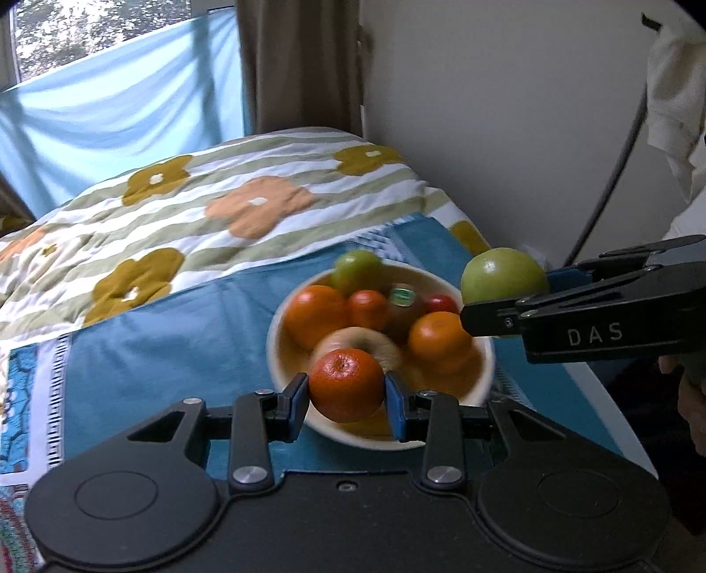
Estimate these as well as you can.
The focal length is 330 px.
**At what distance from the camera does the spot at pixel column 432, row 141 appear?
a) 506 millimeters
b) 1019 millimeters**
b)

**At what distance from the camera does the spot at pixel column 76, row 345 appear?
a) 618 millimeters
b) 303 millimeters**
b)

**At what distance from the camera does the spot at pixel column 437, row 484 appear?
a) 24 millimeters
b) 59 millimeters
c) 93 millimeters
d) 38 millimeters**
b)

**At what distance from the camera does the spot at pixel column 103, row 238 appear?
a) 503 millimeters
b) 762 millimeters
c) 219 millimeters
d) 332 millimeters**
b)

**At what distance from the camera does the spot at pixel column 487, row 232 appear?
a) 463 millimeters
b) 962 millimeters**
b)

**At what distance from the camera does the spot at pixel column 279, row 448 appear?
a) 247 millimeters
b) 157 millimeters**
a)

